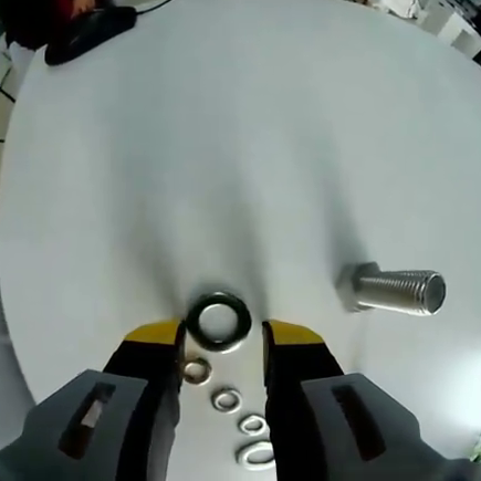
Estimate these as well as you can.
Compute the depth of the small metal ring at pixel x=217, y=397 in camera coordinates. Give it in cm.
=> 11.5 cm
